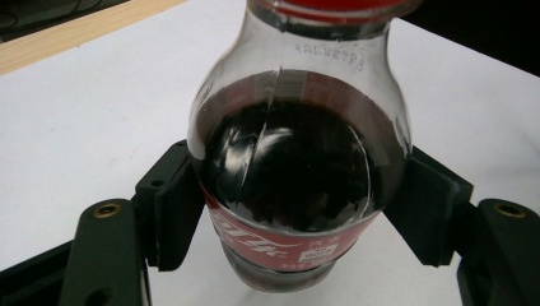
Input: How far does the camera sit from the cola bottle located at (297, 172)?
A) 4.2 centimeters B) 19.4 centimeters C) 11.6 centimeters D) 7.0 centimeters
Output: D
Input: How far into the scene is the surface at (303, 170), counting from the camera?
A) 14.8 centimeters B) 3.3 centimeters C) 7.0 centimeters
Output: C
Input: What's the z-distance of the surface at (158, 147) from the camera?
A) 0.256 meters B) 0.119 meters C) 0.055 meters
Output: A
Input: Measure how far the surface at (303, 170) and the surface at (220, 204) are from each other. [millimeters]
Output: 26 millimeters
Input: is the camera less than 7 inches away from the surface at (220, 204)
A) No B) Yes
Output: B
